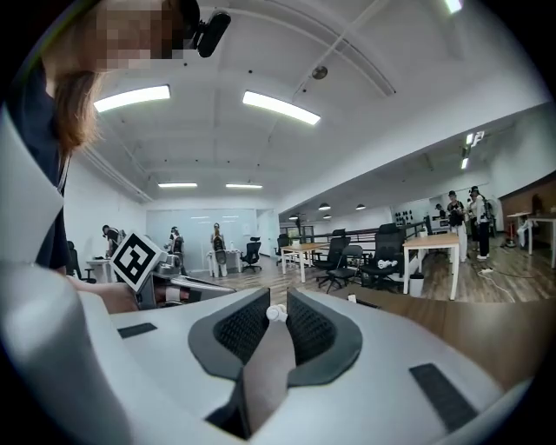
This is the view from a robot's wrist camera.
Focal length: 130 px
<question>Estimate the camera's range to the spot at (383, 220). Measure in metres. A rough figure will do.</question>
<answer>about 5.19 metres</answer>
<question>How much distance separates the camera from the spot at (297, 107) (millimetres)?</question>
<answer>about 1457 millimetres</answer>
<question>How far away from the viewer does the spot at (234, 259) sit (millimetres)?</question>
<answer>about 4532 millimetres</answer>
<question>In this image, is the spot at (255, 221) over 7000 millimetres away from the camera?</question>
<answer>nope</answer>
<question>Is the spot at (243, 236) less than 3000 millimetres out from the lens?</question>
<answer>nope</answer>
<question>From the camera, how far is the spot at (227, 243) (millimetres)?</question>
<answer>about 4623 millimetres</answer>
